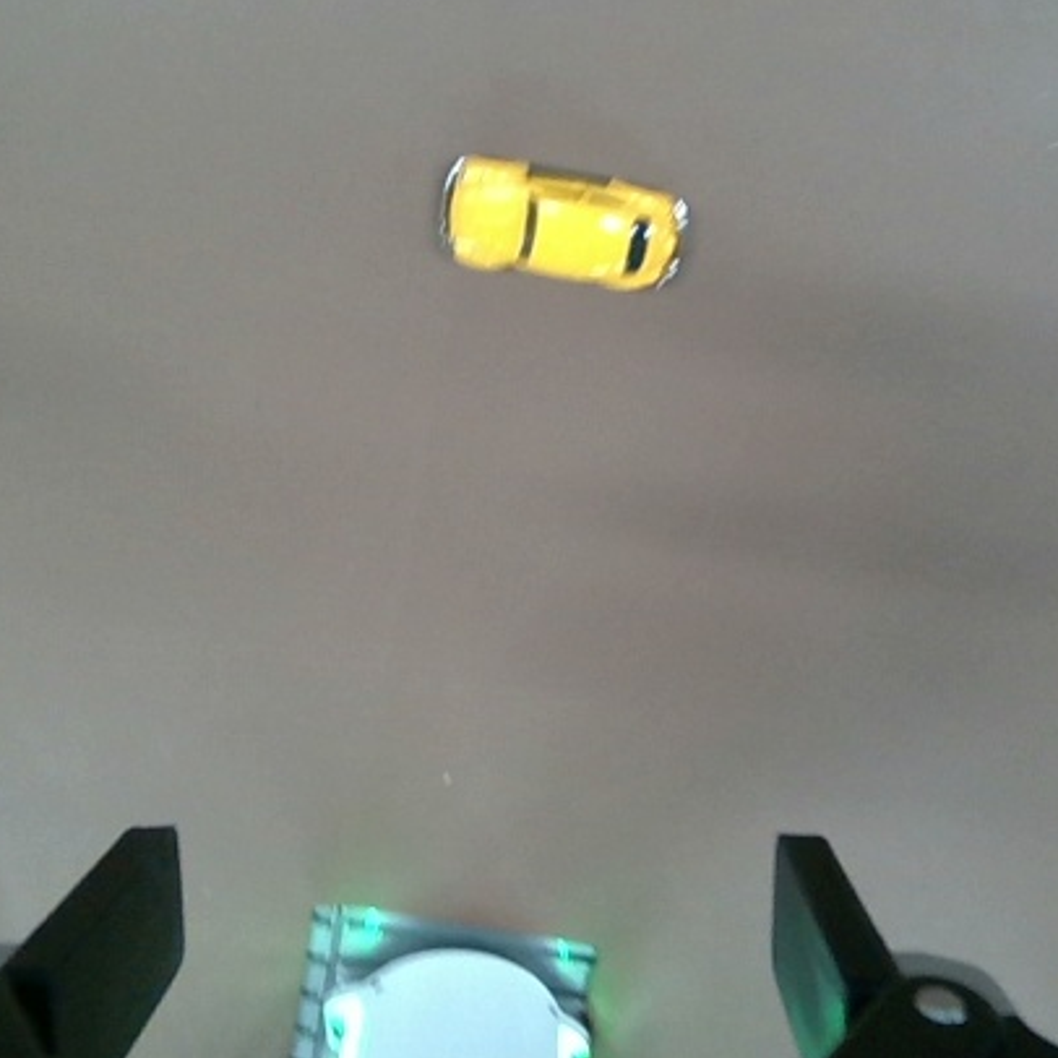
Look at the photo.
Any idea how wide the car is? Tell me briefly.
To fit around the car, the fingers should spread 4.7 centimetres.

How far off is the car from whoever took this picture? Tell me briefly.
The car has a depth from the camera of 44.5 centimetres.

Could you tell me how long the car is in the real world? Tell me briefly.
Judging from the image, the car is about 11.1 centimetres long.

